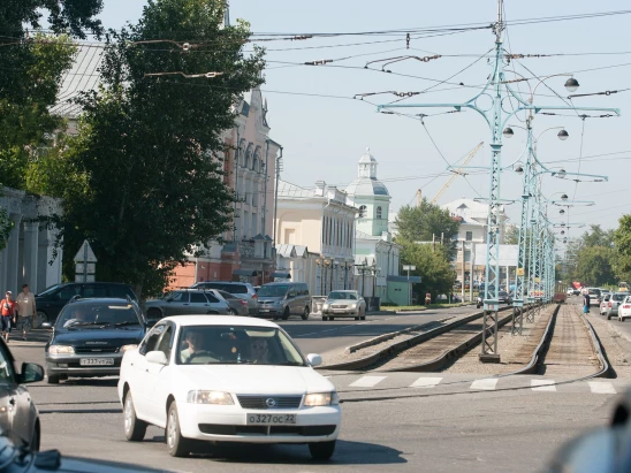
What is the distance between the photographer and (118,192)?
41909 millimetres

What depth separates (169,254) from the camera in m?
42.1

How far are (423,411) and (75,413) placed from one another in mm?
5065

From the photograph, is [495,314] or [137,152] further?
[137,152]

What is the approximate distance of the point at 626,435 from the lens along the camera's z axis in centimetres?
232

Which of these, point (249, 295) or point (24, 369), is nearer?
point (24, 369)

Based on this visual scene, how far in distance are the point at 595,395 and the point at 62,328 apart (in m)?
9.37

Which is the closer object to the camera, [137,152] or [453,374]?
[453,374]

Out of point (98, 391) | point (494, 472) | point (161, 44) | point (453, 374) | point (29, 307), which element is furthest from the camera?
point (161, 44)

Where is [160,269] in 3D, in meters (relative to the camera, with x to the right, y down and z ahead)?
(-5.87, 1.27, 43.41)

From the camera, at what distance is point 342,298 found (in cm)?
6326

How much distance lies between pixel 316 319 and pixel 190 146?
23.4 meters

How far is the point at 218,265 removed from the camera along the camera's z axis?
75.6 meters

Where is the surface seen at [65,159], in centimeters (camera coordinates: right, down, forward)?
(-994, -306, 4546)

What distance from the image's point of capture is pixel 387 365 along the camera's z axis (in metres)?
28.6

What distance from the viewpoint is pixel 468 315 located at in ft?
239

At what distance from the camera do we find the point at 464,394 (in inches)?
791

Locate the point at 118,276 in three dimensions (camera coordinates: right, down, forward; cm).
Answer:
(-730, 149, 4231)

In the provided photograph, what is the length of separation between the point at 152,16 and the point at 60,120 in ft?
34.4

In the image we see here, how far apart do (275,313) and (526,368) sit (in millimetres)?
32274

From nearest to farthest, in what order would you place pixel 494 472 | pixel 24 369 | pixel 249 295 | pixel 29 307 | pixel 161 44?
pixel 24 369
pixel 494 472
pixel 29 307
pixel 161 44
pixel 249 295

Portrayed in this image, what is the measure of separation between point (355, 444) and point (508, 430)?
8.62ft

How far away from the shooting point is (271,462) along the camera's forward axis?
1115cm
